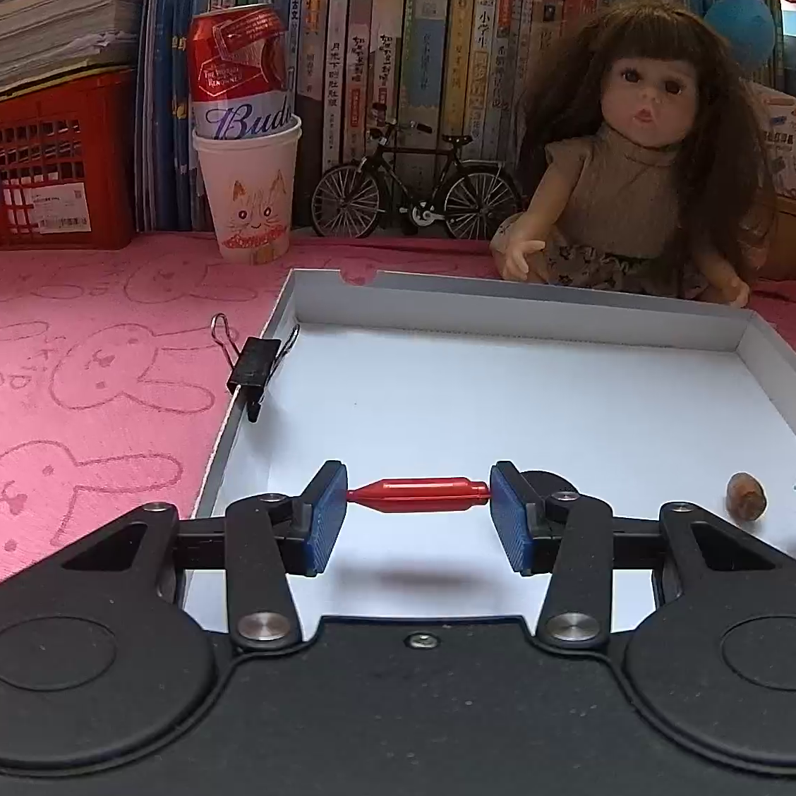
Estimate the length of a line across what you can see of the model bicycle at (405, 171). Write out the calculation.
Real size ≈ 14.6 cm
Edges: (326, 170), (506, 173)
Size in pixels = sqrt((506 - 326)^2 + (173 - 170)^2) = 180 px
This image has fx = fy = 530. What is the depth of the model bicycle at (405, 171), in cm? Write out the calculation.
Distance from the camera = focal length * real size / size in pixels = 530 * 14.6 / 180 = 43.0 cm
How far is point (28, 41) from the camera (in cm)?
27.2
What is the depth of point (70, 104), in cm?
31.1
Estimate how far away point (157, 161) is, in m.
0.372
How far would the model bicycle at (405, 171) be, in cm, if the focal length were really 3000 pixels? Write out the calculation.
Distance from the camera = focal length * real size / size in pixels = 3000 * 14.6 / 180 = 243.3 cm
